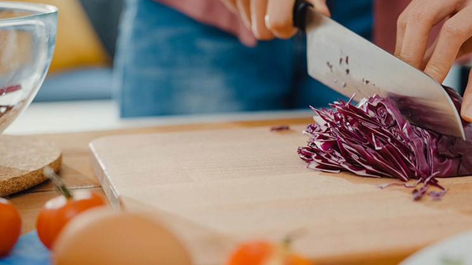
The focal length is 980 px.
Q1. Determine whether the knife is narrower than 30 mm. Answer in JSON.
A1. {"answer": false}

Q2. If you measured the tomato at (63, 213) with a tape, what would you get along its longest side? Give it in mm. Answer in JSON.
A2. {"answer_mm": 44}

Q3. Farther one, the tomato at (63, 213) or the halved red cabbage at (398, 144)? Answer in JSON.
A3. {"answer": "halved red cabbage"}

